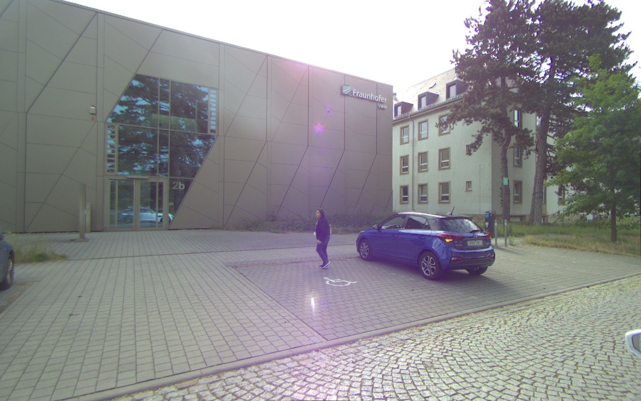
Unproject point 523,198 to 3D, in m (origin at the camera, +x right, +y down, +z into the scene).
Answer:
(20.03, -0.45, 32.85)

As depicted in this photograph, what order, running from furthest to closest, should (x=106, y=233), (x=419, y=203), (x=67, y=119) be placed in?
1. (x=419, y=203)
2. (x=67, y=119)
3. (x=106, y=233)

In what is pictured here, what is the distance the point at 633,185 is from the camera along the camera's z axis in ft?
43.9

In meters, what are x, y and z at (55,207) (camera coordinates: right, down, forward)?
(-11.72, 0.16, 14.39)

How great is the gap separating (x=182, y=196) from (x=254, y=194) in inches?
151

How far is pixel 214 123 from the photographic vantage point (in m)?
17.9

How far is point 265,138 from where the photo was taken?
63.3ft

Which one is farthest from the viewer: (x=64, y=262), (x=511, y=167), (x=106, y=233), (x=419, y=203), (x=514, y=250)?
(x=419, y=203)

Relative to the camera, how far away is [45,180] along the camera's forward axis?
14.3 metres

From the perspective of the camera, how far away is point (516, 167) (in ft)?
106

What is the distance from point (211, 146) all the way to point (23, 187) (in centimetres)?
802

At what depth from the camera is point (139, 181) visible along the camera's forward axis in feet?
52.9

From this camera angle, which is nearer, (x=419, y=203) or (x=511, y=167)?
(x=511, y=167)

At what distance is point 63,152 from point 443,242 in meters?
16.2

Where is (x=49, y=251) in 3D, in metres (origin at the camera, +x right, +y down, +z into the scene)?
(-7.27, 1.23, 8.73)

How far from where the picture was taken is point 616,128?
14443mm

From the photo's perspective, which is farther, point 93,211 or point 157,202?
point 157,202

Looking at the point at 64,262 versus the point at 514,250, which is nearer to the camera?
the point at 64,262

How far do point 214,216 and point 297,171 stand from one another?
562 centimetres

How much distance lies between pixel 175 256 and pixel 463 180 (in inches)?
1170

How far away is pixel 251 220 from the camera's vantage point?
1861cm

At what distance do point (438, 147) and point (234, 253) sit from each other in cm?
3043

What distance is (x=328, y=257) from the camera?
8.43m
